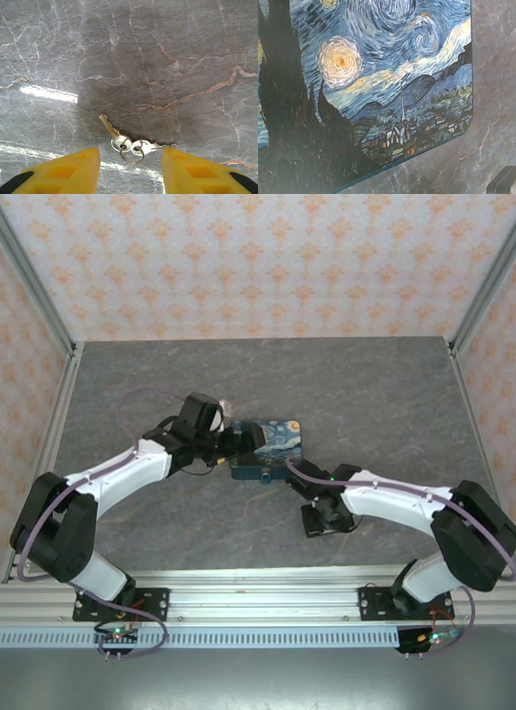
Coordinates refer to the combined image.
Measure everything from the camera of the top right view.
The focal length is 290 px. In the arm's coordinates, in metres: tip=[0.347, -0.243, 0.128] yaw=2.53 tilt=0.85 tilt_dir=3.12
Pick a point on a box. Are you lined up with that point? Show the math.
Box: pixel (326, 48)
Going straight down, the gripper lands at: (313, 135)
Offset right in the picture ~ 0.007 m
Offset up in the picture ~ 0.038 m
Picture right, in the arm's axes = (cos(yaw), sin(yaw)) = (cos(2.53), sin(2.53)) = (-0.819, 0.574)
Picture up, in the arm's axes = (-sin(yaw), cos(yaw)) = (-0.574, -0.819)
Move = offset right * picture right + offset up * picture up = 0.007 * (-0.819, 0.574) + 0.038 * (-0.574, -0.819) = (-0.028, -0.027) m
New position = tip + move = (0.347, -0.243) + (-0.028, -0.027) = (0.319, -0.270) m
Distance to move = sqrt((-0.028)**2 + (-0.027)**2) = 0.039 m
Lined up (within 0.02 m)? 0.039 >= 0.02, so no
